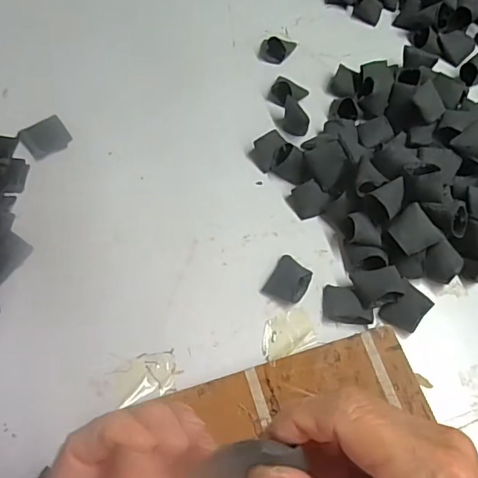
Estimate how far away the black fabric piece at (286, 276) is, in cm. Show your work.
Edges: (291, 256), (266, 296)
Real span ~ 4.5 cm
Span in pixels = sqrt((291 - 266)**2 + (296 - 256)**2) = 47 px
Focal length ~ 480 px
Depth = focal length * real span / span in pixels = 480 * 4.5 / 47 = 46.0 cm
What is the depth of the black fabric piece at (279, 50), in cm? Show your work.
Edges: (260, 45), (290, 54)
Real span ~ 4.0 cm
Span in pixels = sqrt((290 - 260)**2 + (54 - 45)**2) = 31 px
Depth = focal length * real span / span in pixels = 480 * 4.0 / 31 = 61.9 cm
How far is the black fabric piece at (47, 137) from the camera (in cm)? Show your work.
Edges: (25, 147), (66, 128)
Real span ~ 5.3 cm
Span in pixels = sqrt((66 - 25)**2 + (147 - 128)**2) = 45 px
Depth = focal length * real span / span in pixels = 480 * 5.3 / 45 = 56.5 cm
